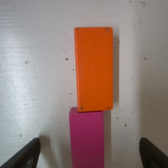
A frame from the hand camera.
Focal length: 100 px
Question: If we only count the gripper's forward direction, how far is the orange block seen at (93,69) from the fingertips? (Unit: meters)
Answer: 0.015 m.

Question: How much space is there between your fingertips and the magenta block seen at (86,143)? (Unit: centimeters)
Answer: 0.8 cm.

